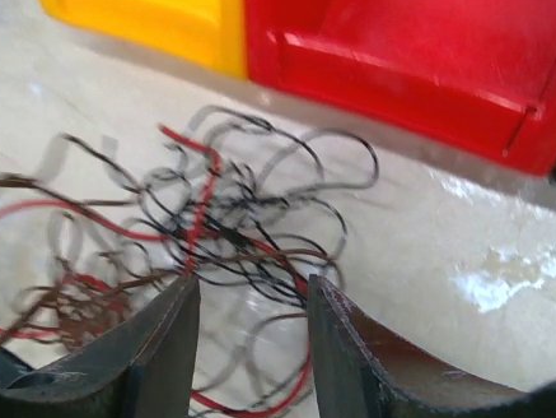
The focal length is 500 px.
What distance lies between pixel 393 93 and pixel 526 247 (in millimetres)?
83

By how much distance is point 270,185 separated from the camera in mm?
238

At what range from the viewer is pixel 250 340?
23.4 centimetres

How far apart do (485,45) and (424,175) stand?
0.06 metres

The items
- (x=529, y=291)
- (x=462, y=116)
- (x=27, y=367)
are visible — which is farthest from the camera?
(x=27, y=367)

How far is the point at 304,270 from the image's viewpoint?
22.9 cm

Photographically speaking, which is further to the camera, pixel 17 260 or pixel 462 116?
pixel 17 260

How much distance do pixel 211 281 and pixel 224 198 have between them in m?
0.04

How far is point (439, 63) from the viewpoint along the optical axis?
0.22 m

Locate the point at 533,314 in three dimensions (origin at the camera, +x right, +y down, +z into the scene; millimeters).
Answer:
(101, 42, 200)

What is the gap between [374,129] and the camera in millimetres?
226

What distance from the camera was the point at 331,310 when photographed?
110 millimetres

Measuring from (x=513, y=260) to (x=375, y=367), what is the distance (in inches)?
5.85

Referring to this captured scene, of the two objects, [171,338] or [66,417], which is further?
[171,338]

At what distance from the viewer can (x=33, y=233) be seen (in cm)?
27.7

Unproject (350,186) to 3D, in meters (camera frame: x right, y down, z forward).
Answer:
(0.032, -0.010, 0.227)

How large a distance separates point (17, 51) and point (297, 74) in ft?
0.63

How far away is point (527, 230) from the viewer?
0.20 m

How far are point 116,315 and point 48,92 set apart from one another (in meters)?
0.13

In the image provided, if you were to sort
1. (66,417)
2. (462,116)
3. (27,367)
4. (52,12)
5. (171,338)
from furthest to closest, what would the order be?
(27,367) → (52,12) → (462,116) → (171,338) → (66,417)

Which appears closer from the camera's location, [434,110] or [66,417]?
[66,417]

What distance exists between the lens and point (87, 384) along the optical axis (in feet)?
0.22

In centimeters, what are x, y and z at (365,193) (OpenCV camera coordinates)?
(3.9, -0.7, 22.4)
